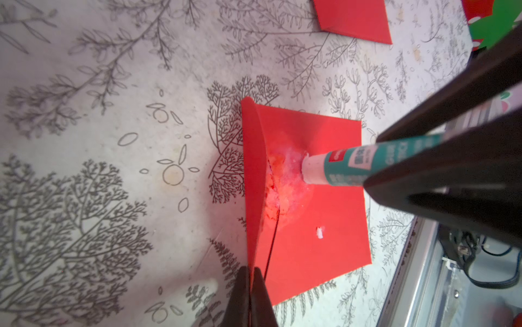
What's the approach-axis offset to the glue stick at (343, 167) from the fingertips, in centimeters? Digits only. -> 2
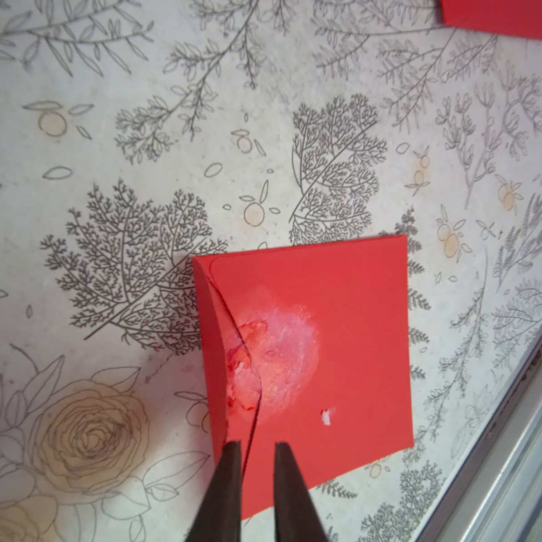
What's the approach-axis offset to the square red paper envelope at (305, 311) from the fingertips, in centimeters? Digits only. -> 5
